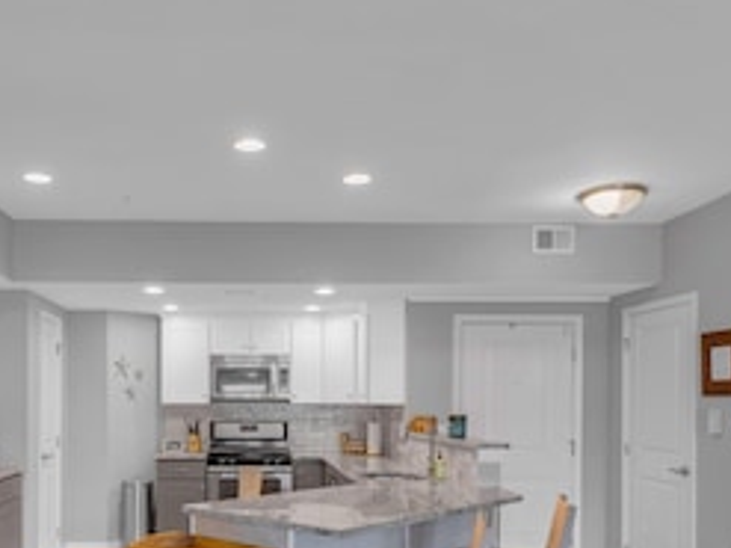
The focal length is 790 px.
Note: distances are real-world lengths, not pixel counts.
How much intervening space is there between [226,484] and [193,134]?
150 inches

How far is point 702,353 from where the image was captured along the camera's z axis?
17.6 feet

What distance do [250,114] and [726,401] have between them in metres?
3.41

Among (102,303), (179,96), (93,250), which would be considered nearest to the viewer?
(179,96)

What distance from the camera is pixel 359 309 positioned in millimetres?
6843

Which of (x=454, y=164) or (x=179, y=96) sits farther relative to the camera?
(x=454, y=164)

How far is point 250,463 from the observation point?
676 centimetres

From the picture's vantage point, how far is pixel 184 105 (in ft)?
11.3

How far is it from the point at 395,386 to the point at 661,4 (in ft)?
13.4

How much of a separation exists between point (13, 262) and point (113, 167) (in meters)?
1.57

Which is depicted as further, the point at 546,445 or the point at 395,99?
the point at 546,445

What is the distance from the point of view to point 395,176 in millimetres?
4624

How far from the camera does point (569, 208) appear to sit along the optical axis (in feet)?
18.0

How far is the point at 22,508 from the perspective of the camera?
5344 millimetres

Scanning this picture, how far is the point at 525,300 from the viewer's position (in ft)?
21.9

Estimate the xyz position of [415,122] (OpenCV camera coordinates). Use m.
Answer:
(0.19, -0.65, 3.80)

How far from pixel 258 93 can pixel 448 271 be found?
8.89ft

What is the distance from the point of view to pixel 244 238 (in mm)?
5572

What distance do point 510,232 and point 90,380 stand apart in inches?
144

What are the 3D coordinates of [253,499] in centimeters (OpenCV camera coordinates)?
(-55, 109, 369)

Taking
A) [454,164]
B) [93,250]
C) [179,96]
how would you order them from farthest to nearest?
1. [93,250]
2. [454,164]
3. [179,96]

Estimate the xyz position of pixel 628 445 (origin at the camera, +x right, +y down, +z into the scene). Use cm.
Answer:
(196, 135, 627)

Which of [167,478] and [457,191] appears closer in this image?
[457,191]
